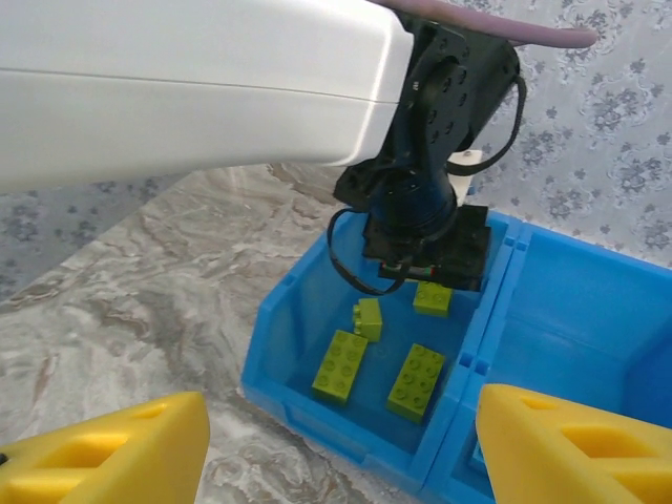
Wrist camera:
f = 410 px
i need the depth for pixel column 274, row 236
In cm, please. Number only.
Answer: 51.8
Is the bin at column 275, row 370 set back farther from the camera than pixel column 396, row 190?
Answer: Yes.
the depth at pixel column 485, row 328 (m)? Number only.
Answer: 0.293
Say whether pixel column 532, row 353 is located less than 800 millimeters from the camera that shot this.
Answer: Yes.
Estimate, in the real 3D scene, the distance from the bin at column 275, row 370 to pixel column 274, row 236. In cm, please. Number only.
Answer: 21.5
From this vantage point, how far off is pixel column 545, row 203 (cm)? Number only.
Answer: 54.6
